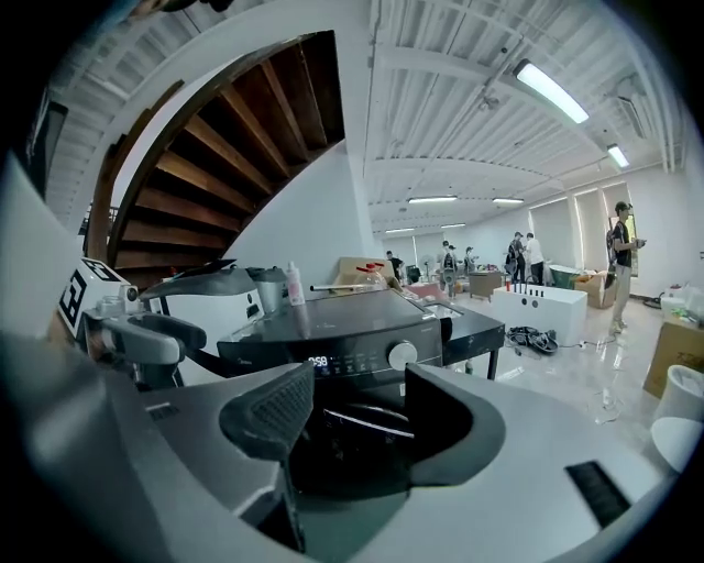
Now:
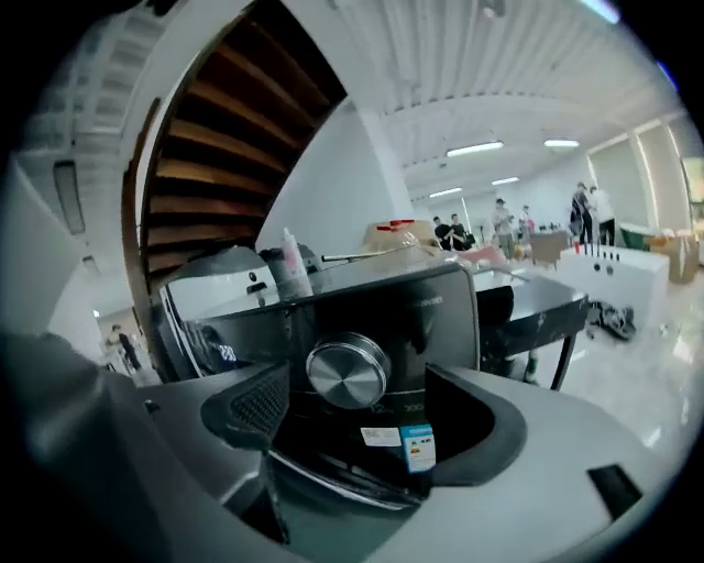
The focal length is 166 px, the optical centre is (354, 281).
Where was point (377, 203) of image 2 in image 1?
[348, 240]
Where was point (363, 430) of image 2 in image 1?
[399, 387]
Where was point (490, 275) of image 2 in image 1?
[434, 308]
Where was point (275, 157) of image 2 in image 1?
[267, 179]
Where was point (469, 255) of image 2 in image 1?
[417, 290]
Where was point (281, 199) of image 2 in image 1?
[260, 218]
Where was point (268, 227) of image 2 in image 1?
[240, 242]
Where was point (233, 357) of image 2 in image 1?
[325, 363]
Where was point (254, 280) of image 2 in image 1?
[250, 302]
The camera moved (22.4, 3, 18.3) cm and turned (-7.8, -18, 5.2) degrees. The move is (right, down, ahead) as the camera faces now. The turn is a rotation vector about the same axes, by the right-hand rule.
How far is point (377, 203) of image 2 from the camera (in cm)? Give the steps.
Match in image 1: (348, 240)
Lens distortion: small
Without the rotation = (348, 240) rotated by (7.8, 18, -5.2) degrees = (397, 211)
Parallax in x = 397 - 377 = 20 px
Pixels from centre = 397 - 354 = 43 px
Depth = (focal length * move right - pixels from centre * move ahead) / parallax = (166 * 22.4 - 43 * 18.3) / 20 = (3718.4 - 786.9) / 20 = 2931.5 / 20 = 146.6 cm
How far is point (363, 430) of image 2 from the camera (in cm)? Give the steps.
Match in image 1: (399, 387)
Lens distortion: too large to triangulate
Estimated depth ~ 14.3 cm
